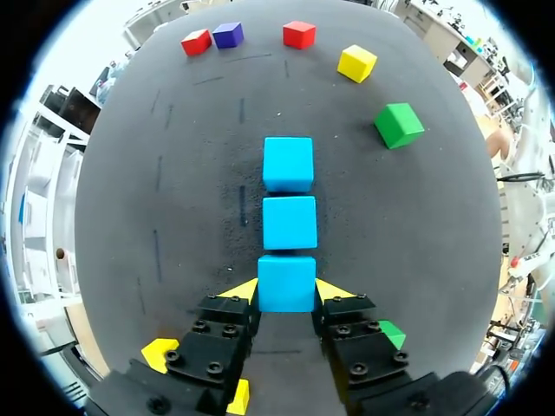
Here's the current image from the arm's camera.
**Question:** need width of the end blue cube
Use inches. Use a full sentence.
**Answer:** Width-wise, the end blue cube comes in at 1.2 inches.

